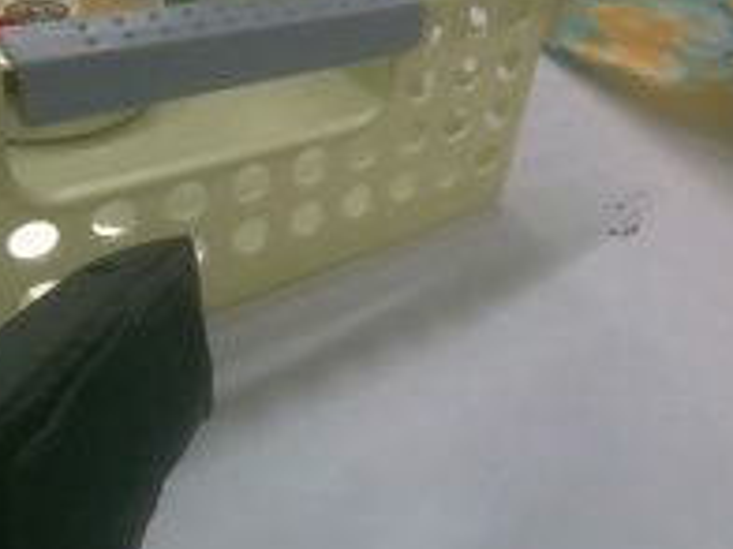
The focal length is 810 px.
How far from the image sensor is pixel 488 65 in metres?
0.205

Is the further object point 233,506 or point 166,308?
point 233,506

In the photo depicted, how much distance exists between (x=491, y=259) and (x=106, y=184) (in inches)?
4.38

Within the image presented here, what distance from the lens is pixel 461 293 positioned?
8.77 inches

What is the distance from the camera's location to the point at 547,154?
28.0 centimetres

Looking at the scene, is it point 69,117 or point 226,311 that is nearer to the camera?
point 69,117

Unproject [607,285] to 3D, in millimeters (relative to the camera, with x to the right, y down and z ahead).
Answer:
(70, 3, 228)

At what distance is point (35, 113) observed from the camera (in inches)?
5.34

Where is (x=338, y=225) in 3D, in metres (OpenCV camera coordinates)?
(-0.006, -0.013, 0.215)

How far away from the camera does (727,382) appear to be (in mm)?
202

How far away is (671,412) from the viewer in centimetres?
19.4

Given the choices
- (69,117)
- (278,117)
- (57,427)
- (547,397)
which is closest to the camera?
(57,427)

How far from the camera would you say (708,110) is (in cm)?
31.5

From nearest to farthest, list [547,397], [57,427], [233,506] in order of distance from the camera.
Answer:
[57,427], [233,506], [547,397]

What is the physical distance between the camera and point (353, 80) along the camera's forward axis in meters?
0.302

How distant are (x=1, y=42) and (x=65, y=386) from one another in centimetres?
8.4

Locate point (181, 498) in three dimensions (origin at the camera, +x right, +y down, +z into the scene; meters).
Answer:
(-0.035, 0.044, 0.171)

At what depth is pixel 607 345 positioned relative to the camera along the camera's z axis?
21.0cm

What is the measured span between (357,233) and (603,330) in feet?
0.235

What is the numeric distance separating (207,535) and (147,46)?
0.092 m

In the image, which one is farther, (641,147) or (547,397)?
(641,147)

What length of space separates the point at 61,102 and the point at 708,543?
0.151 metres

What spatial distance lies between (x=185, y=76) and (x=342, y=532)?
92 millimetres
